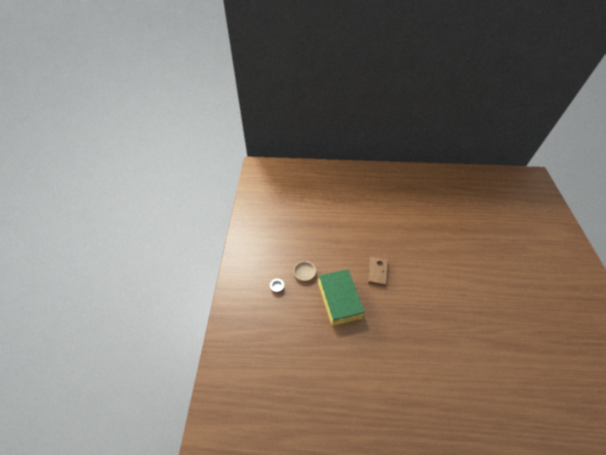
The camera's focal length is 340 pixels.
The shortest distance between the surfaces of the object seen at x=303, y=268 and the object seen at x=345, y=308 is 0.6 inches.
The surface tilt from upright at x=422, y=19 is 0 degrees.
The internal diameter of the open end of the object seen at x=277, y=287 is 1.0 inches.
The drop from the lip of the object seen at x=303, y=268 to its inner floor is 0.4 inches.
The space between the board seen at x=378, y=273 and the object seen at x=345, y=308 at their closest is 1.7 inches.
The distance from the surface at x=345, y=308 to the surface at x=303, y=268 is 6.1 inches.
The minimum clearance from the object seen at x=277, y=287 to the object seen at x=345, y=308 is 3.3 inches.
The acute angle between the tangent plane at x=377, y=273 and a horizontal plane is 0 degrees.
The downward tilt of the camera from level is 52 degrees.
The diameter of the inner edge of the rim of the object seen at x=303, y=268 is 2.0 inches.
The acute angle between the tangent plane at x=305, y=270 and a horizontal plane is 0 degrees.
